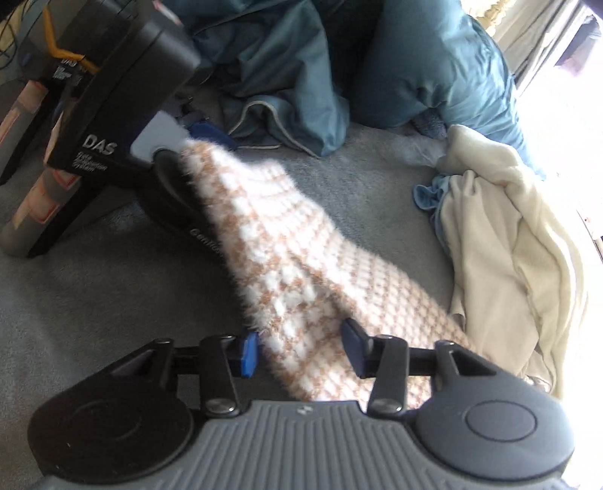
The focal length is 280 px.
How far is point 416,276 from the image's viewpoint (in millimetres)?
277

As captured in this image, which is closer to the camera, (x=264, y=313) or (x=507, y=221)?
(x=264, y=313)

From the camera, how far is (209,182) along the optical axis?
132 millimetres

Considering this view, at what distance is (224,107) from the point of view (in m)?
0.257

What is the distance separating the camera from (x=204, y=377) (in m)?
0.073

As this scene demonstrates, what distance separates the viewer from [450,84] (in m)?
0.316

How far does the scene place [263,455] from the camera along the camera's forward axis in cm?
4.6

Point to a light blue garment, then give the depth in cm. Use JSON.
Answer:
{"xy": [430, 192], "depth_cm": 33.3}

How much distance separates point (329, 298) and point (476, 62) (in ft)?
1.509

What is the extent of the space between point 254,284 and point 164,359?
2.49 inches

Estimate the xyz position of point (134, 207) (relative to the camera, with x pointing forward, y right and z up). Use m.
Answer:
(0.178, -0.122, 0.039)

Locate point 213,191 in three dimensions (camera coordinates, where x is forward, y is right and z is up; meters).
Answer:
(0.132, -0.044, 0.035)

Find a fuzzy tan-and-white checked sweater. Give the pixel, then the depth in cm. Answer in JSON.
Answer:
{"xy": [302, 271], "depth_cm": 14.9}

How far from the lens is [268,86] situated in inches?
10.26

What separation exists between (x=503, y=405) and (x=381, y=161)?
35.3cm

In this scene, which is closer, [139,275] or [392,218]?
[139,275]

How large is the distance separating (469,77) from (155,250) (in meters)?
0.478

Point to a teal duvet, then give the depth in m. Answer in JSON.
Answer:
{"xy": [302, 68], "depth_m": 0.252}

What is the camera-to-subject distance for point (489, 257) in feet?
0.952
